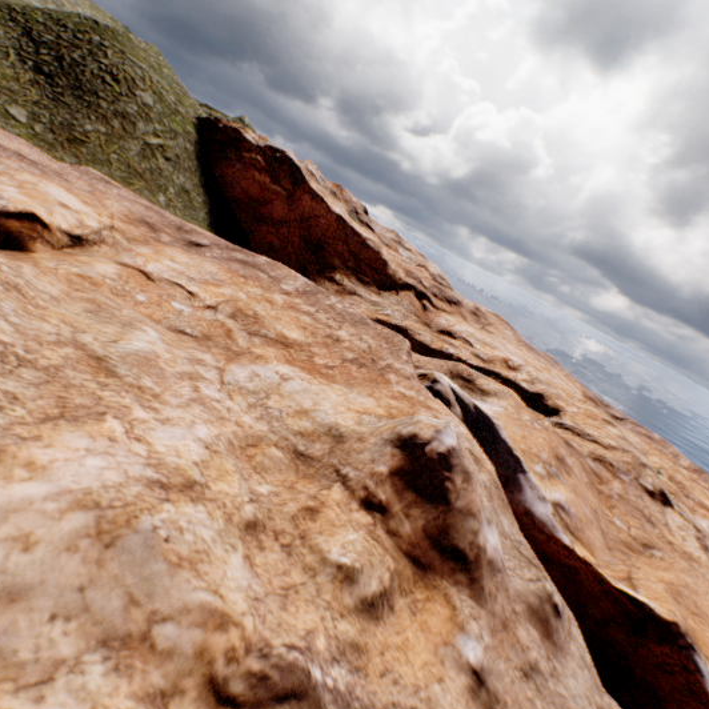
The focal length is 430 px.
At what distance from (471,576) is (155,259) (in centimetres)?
2014

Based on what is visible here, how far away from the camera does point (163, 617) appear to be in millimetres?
7284

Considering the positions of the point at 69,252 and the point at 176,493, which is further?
the point at 69,252

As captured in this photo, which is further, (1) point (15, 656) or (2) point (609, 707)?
(2) point (609, 707)

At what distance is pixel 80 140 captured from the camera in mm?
28927

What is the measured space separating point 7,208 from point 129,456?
13460mm

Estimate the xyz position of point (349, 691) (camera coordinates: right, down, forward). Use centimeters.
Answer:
(-11, 655, 835)

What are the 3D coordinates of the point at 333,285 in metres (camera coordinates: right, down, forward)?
(-1.95, -6.19, 38.25)

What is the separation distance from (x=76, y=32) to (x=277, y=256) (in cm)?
2447

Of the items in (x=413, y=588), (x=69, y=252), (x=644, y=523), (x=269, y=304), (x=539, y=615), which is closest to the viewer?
(x=413, y=588)

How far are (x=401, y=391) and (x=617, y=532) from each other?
1523 centimetres

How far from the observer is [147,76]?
3597 centimetres

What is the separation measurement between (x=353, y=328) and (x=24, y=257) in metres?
15.3

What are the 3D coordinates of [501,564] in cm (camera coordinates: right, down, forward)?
(458, 658, 1368)

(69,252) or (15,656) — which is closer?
(15,656)

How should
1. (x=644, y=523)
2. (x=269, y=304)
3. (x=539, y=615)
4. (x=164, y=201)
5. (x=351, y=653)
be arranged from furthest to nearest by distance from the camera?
(x=164, y=201) → (x=644, y=523) → (x=269, y=304) → (x=539, y=615) → (x=351, y=653)

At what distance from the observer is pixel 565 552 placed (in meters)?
18.8

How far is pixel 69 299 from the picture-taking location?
1487 centimetres

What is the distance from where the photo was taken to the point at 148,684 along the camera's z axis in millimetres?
6481

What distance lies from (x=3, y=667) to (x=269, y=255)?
35.1 m

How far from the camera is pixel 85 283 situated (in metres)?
16.3

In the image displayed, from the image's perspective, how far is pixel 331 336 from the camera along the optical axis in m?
22.5

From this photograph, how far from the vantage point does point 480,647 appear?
11.4 metres
